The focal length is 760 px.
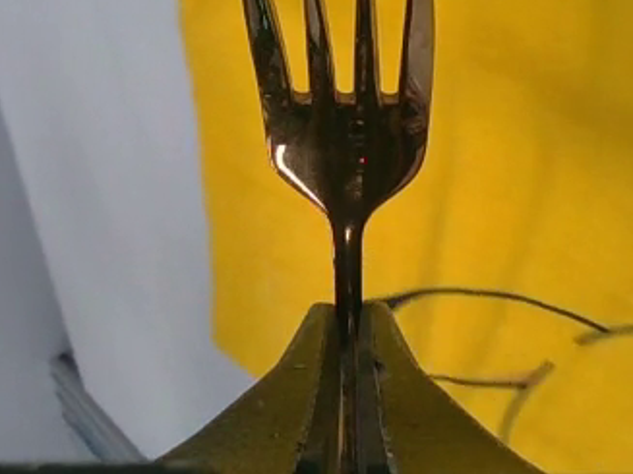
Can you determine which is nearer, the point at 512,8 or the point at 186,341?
the point at 512,8

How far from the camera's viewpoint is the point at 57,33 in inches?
14.94

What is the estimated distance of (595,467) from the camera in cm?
20.7

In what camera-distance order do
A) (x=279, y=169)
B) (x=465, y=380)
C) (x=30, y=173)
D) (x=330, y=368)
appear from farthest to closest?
(x=30, y=173), (x=465, y=380), (x=279, y=169), (x=330, y=368)

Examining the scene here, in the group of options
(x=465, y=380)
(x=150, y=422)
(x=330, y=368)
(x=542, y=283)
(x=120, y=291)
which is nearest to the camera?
(x=330, y=368)

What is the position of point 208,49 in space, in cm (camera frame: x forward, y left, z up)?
(27.1, 3.8, 6.7)

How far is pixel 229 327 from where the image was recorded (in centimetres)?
36.4

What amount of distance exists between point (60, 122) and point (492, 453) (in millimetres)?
397

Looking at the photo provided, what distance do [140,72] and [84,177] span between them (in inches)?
5.14

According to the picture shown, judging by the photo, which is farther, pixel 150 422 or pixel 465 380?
pixel 150 422

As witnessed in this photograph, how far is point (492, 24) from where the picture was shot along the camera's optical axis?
0.559 ft

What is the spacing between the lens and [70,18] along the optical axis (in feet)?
1.177

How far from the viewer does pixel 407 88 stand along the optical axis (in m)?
0.130

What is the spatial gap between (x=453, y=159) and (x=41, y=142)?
13.50 inches

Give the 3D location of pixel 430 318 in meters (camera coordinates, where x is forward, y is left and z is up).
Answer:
(0.238, -0.036, -0.025)

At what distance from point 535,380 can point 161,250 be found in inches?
9.07

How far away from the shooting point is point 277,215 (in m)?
0.285

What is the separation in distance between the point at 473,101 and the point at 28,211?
54.5cm

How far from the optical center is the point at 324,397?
96 millimetres

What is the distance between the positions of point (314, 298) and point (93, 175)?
190 mm

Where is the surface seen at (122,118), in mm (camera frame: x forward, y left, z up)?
(361, 90, 56)

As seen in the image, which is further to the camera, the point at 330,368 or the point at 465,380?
the point at 465,380

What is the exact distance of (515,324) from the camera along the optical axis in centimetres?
20.8
